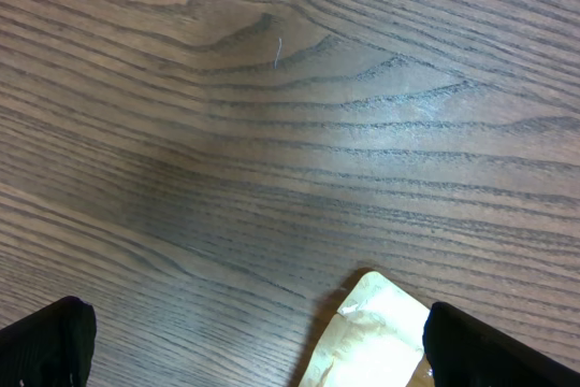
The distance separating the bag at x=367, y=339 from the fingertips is four inches.
